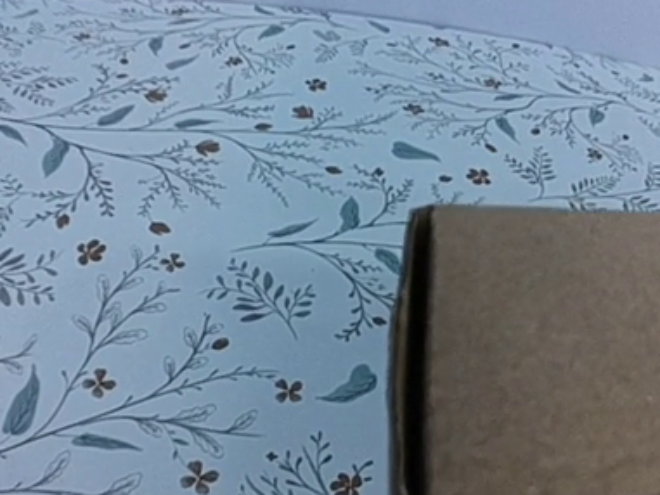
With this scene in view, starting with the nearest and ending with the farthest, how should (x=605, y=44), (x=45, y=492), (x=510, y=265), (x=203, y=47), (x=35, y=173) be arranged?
(x=510, y=265)
(x=45, y=492)
(x=35, y=173)
(x=203, y=47)
(x=605, y=44)

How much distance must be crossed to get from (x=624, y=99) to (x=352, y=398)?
15.49 inches

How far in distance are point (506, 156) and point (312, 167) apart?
0.441ft

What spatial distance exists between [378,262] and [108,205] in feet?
0.507

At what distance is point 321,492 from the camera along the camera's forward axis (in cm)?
21.8

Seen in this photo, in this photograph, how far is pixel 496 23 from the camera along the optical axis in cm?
52.4

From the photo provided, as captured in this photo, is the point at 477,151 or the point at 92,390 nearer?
the point at 92,390

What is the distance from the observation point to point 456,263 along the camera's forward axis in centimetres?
7.0

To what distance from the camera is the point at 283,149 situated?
367 millimetres

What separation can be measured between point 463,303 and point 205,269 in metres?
0.243

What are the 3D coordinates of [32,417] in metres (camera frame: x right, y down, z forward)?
(-0.129, 0.072, 0.226)

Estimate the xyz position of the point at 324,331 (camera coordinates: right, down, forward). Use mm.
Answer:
(-3, 39, 273)

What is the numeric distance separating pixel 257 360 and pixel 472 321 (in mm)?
208

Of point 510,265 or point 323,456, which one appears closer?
point 510,265

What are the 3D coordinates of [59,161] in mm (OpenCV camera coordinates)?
(-169, -51, 341)

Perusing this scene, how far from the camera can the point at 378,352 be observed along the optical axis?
267mm

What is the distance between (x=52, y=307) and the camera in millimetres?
267

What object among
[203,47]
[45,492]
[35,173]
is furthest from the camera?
[203,47]

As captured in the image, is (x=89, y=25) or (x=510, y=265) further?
(x=89, y=25)

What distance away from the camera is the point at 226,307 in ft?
0.911

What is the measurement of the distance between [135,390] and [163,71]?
0.875 ft

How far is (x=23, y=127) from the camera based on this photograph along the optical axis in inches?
14.30

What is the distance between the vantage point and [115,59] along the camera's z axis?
432 mm
